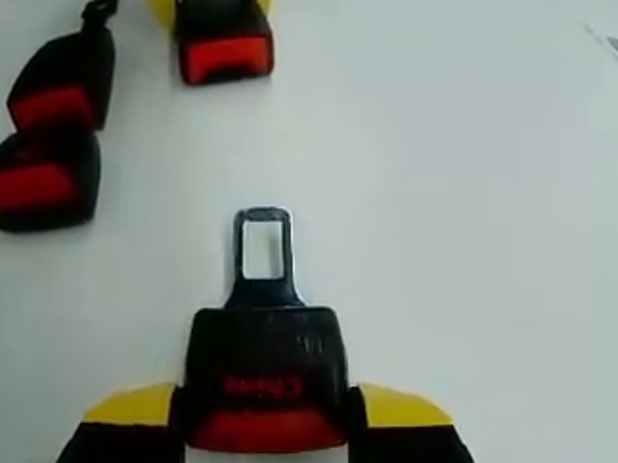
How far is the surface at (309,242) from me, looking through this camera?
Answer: It's 17.0cm away.
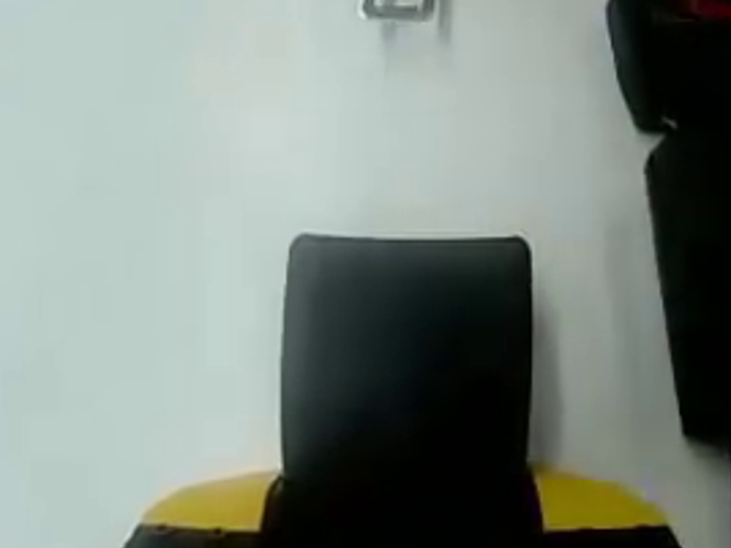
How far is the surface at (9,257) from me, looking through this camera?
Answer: It's 16.1cm away.
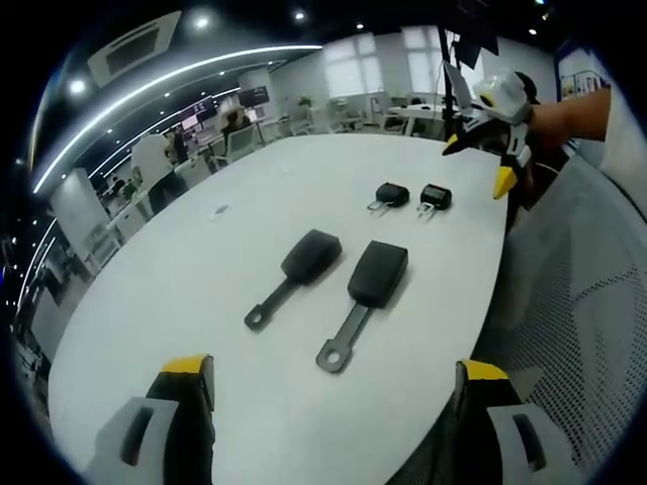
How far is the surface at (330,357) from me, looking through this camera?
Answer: It's 19.1cm away.
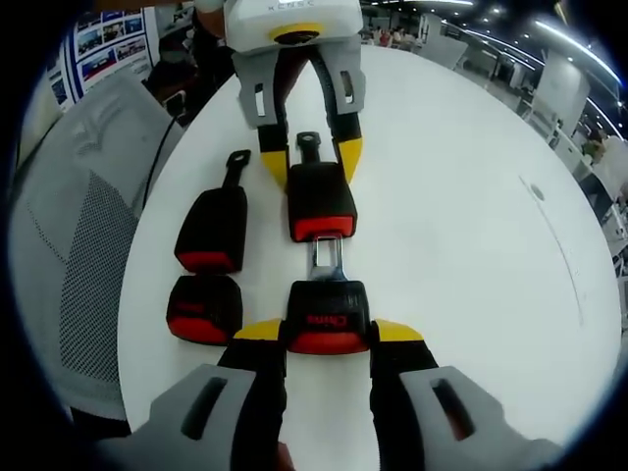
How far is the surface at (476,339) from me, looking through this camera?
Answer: It's 12.4cm away.
